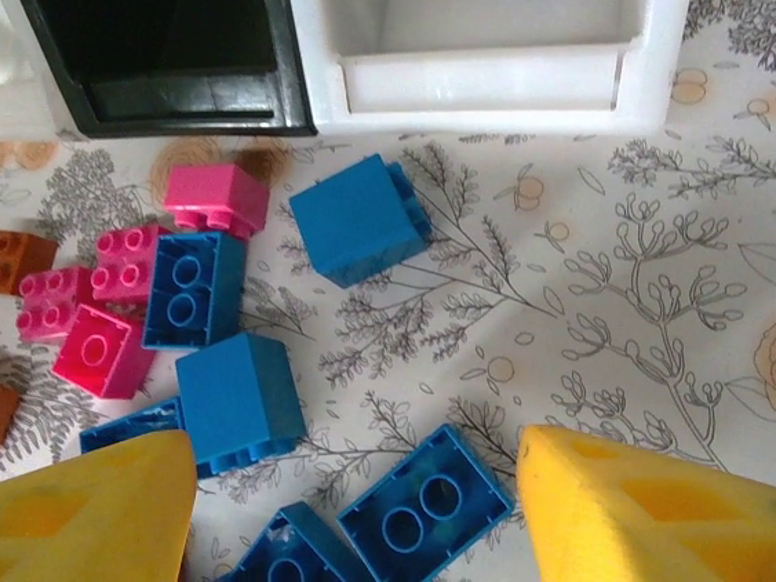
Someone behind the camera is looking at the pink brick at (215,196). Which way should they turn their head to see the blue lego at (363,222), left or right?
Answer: Right
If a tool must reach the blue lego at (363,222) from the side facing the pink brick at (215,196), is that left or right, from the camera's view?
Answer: Left
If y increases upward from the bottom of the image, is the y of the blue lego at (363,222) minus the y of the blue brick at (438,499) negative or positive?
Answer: Positive
